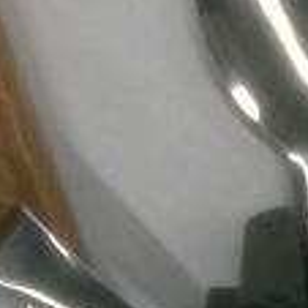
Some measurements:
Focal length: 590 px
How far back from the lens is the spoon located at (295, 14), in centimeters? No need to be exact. 9 cm
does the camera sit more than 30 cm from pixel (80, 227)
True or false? false
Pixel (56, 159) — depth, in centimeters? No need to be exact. 12 cm
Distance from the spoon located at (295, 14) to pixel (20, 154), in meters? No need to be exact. 0.05 m
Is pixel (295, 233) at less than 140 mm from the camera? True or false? true
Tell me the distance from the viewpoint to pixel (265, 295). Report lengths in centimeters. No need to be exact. 7 cm
